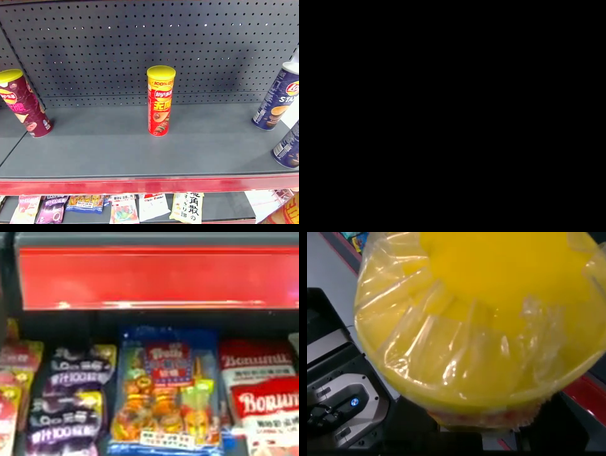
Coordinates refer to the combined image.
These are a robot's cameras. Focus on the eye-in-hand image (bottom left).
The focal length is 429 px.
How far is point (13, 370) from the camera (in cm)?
67.0
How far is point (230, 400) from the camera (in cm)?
63.7
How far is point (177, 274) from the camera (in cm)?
27.4
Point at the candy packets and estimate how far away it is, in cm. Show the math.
Location: (170, 405)
Edges: (117, 391), (219, 398)
Span in the image = √((219 − 117)² + (398 − 391)²) = 102 px
Physical span ≈ 15.2 cm
Distance = focal length × physical span / span in the image = 429 × 15.2 / 102 = 63.9 cm
